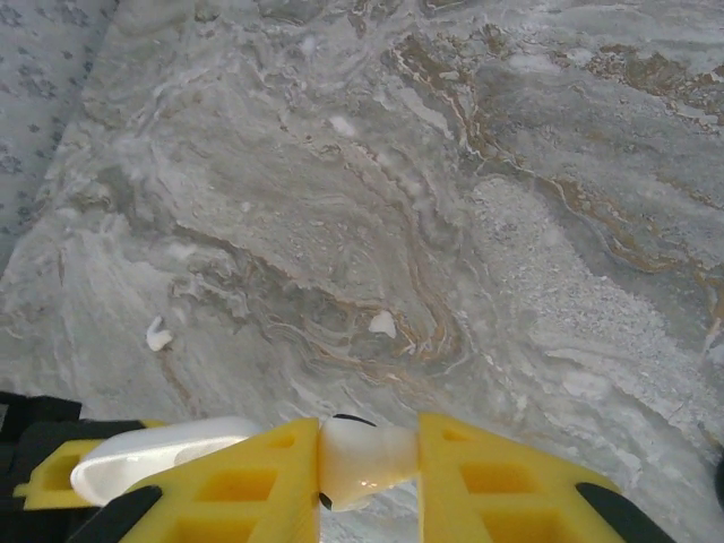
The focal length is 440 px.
In this picture, how far from the camera is the surface at (390, 136)? Reply in plain English.
Answer:
Approximately 357 millimeters.
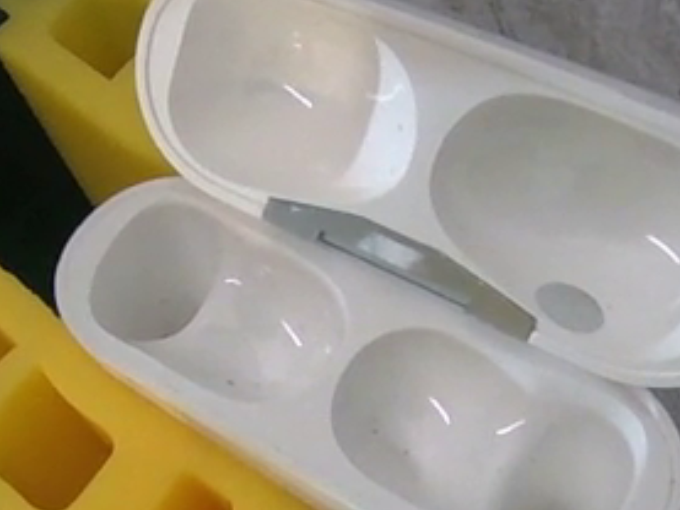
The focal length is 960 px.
In this picture, how far from the camera is the surface at (563, 158)? Reply in plain English.
Answer:
Approximately 82 millimeters.
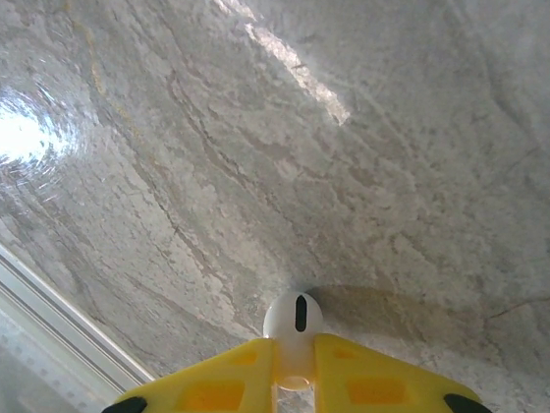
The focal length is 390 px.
In this picture, how far from the camera is the surface at (238, 161)? Reply in plain English.
Answer:
Approximately 87 millimeters.
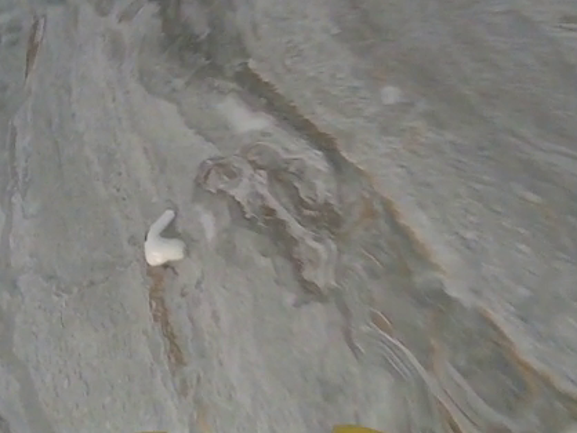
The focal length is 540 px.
In this picture, how far from the camera is the surface at (349, 73)? Reply in plain English.
Answer:
Approximately 290 millimeters.
